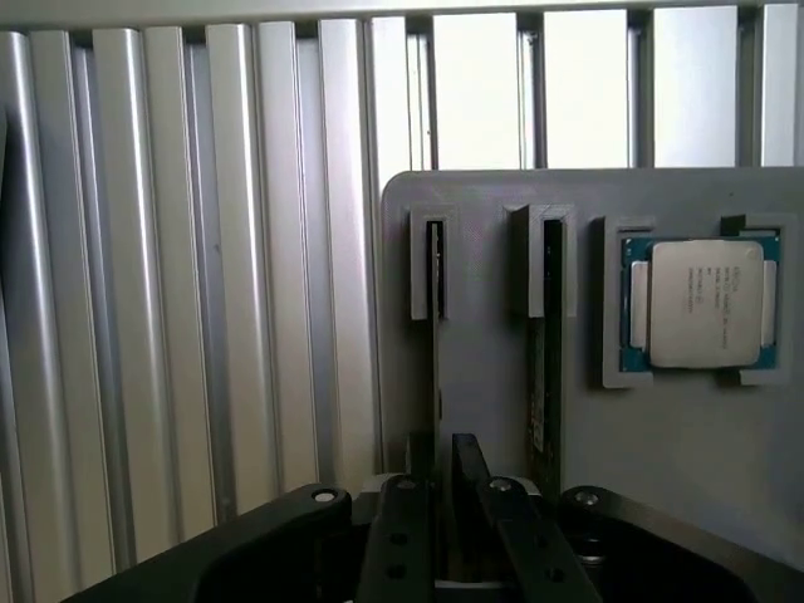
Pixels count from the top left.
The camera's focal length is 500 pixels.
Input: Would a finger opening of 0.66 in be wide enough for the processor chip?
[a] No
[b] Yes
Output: a
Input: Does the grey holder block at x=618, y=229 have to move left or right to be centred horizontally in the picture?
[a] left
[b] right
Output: a
